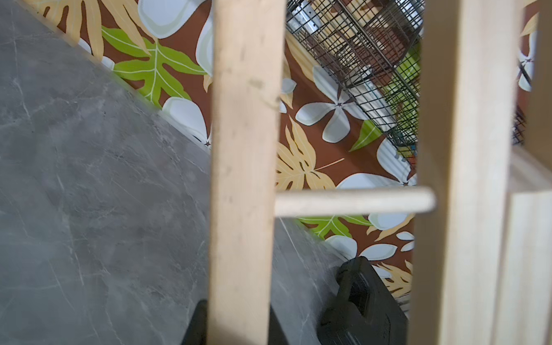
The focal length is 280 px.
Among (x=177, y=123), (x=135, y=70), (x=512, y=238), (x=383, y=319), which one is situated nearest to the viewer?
(x=512, y=238)

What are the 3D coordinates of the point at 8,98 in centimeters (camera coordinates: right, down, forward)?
(-33.0, -8.5, 29.0)

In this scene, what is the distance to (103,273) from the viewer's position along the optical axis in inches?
11.42

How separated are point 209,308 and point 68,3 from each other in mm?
554

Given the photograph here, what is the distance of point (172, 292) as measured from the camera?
13.57 inches

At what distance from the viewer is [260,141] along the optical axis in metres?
0.057

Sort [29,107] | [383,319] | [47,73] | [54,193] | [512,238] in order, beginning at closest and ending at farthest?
[512,238] → [54,193] → [29,107] → [47,73] → [383,319]

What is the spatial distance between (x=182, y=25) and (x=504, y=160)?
466 mm

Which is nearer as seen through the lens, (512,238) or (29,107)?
(512,238)

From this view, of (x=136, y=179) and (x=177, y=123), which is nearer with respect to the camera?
(x=136, y=179)

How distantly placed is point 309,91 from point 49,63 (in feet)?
1.364

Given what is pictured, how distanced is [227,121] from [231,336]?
0.147 feet

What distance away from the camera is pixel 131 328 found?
0.289m

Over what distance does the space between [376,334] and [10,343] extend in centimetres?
54.1

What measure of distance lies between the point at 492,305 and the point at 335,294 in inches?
23.55

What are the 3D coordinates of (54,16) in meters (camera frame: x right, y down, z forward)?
(-0.379, -0.251, 0.409)

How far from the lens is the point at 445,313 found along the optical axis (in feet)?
0.252

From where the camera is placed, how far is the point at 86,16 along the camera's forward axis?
1.354ft

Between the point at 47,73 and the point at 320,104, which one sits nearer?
the point at 47,73

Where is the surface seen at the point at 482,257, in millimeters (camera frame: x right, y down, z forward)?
(48, 19, 76)

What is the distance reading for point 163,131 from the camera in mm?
469

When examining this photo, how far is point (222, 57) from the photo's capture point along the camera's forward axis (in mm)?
53

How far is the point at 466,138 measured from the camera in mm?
70
